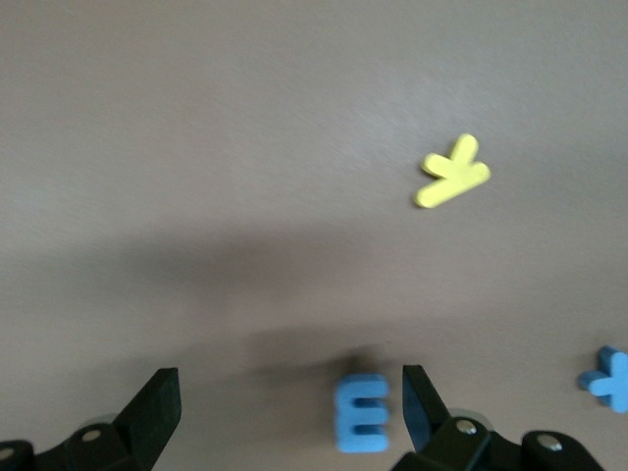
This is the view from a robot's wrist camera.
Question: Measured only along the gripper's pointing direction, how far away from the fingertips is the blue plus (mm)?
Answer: About 10 mm

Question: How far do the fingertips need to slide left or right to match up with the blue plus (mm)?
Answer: Right: 149 mm

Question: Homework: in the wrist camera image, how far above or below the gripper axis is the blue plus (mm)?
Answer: Down: 8 mm

